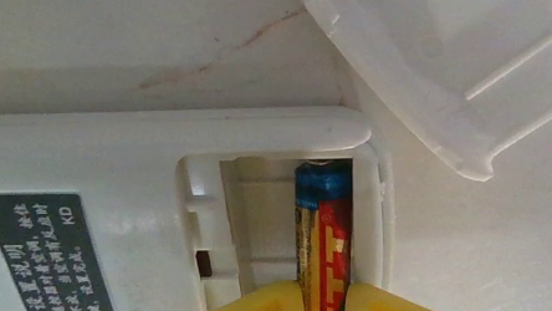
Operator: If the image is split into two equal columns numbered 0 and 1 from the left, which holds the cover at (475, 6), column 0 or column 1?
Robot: column 1
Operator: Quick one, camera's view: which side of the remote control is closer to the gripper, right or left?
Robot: right
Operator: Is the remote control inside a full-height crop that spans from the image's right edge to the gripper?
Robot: no
